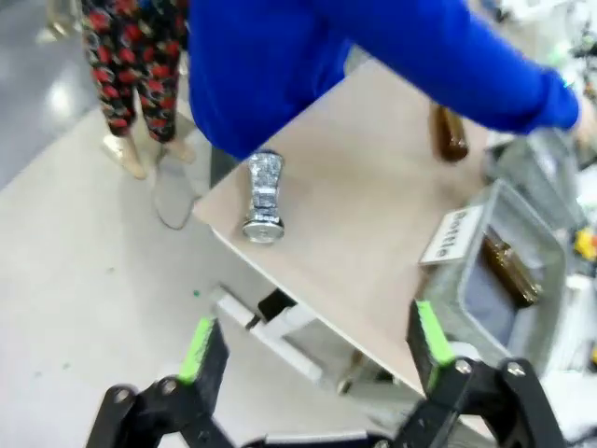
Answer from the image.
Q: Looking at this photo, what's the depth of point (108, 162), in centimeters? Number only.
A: 128.8
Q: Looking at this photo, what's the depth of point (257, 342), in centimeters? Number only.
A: 118.7
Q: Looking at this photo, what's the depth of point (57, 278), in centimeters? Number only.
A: 105.2
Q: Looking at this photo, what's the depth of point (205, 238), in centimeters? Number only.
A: 128.6
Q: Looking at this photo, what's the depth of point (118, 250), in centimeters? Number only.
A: 116.7
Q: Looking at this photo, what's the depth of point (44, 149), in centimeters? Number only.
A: 121.7
